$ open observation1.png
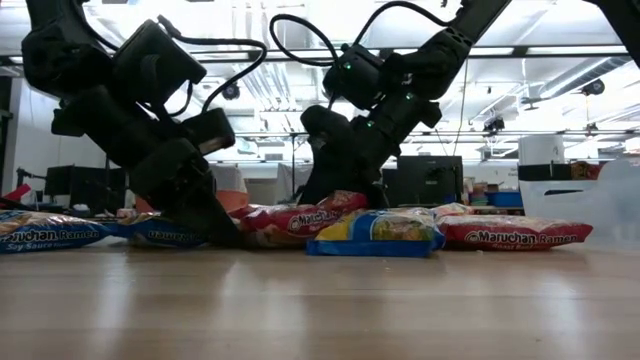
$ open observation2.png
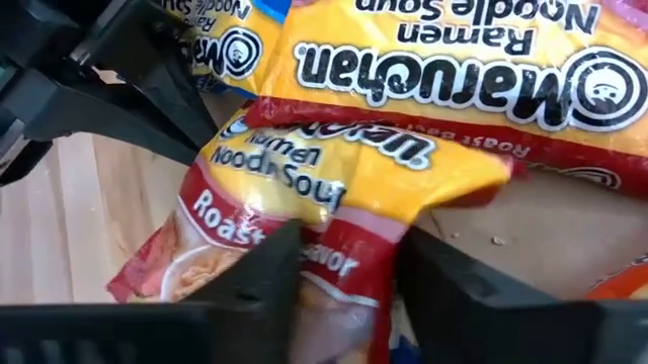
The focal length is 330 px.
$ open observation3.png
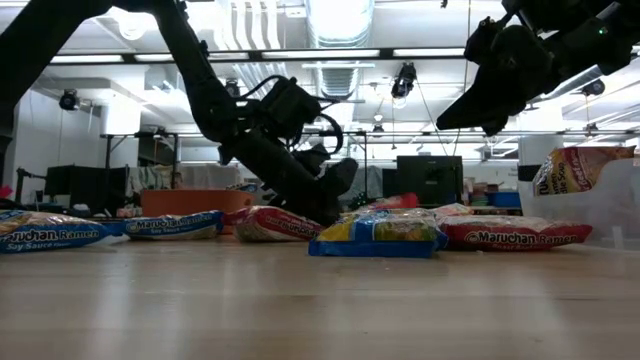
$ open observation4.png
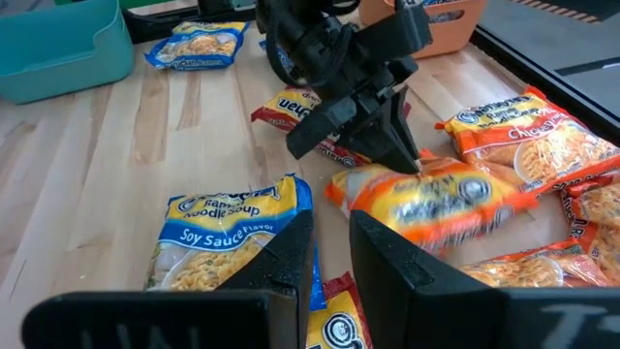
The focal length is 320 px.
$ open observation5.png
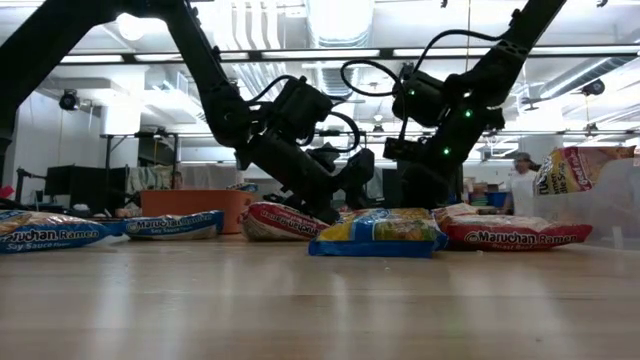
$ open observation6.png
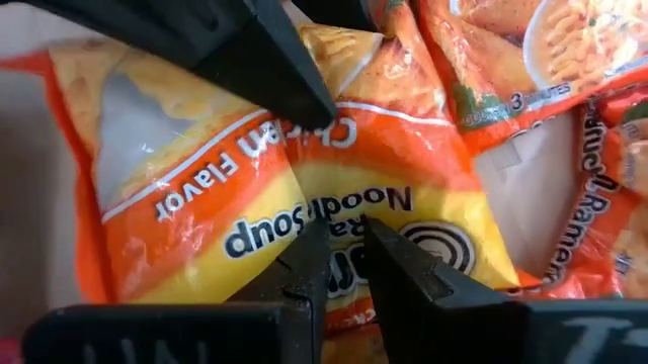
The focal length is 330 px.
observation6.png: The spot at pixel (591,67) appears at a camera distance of 120 millimeters.
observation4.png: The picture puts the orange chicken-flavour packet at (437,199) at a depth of 238 millimeters.
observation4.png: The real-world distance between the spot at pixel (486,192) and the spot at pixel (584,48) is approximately 2436 millimeters.
